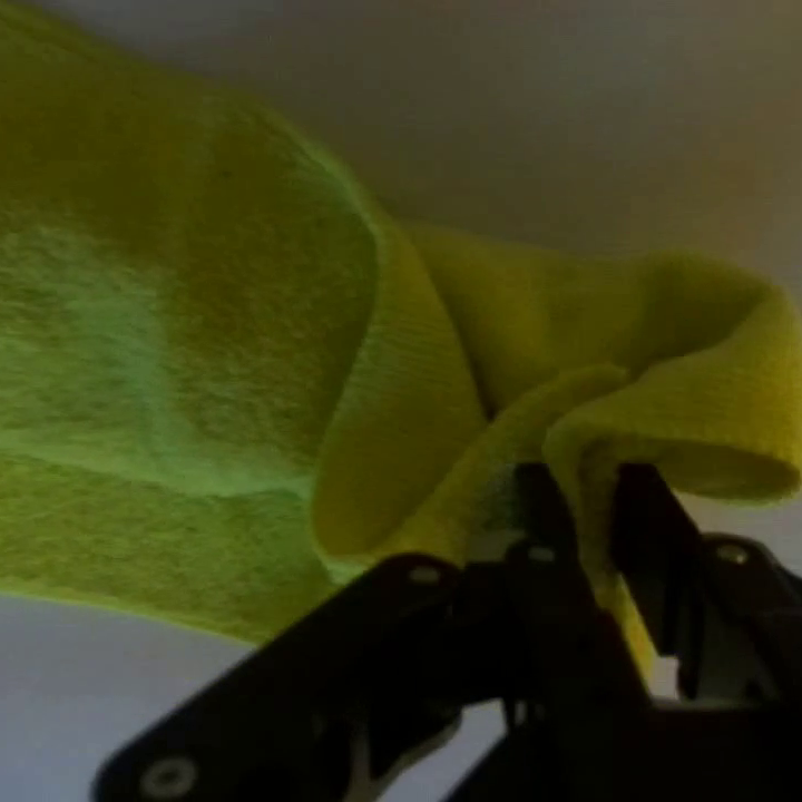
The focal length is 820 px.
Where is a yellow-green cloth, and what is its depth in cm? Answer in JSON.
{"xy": [139, 385], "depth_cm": 19.2}
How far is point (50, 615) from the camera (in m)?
0.248
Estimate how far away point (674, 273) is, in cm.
17.4
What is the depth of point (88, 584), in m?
0.230
